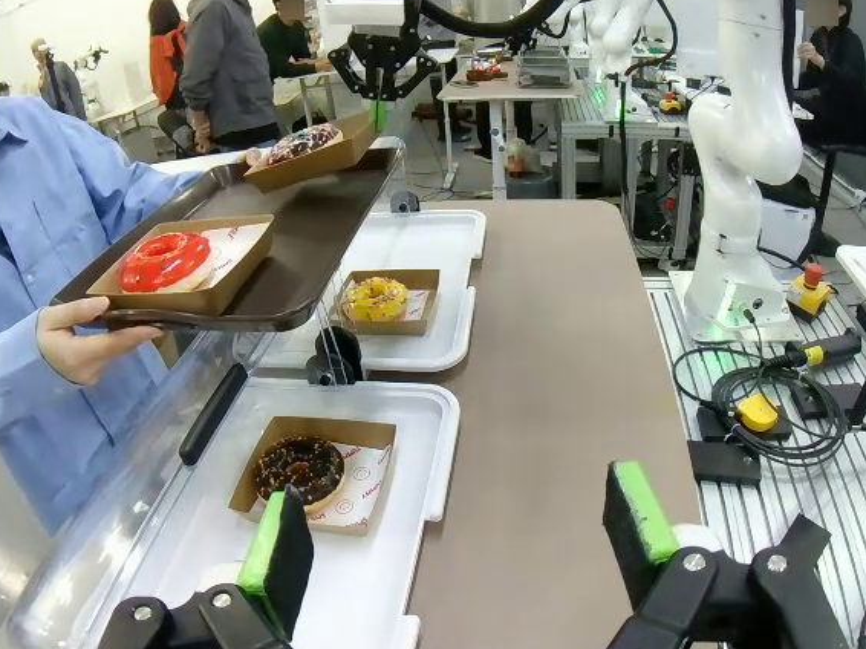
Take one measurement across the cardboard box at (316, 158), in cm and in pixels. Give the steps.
True size ≈ 14.9 cm
Opposite edges: (262, 189), (373, 127)
Size in pixels = √((373 - 262)² + (189 - 127)²) = 127 px
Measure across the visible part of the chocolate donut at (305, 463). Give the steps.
True size ≈ 9.0 cm
Opposite edges: (254, 472), (343, 472)
Size in pixels = 343 - 254 = 89 px
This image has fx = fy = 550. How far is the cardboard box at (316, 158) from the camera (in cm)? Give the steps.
Depth = focal length · true size / size in pixels = 550 · 14.9 / 127 = 64.5 cm
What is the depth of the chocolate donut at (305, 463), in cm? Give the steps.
Depth = focal length · true size / size in pixels = 550 · 9.0 / 89 = 55.6 cm
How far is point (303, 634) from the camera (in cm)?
40.6
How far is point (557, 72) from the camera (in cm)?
214.9
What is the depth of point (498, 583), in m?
0.439
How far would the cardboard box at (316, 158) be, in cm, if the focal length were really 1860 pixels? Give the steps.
Depth = focal length · true size / size in pixels = 1860 · 14.9 / 127 = 218.2 cm
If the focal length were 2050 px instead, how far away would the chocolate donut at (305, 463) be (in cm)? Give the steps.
Depth = focal length · true size / size in pixels = 2050 · 9.0 / 89 = 207.3 cm
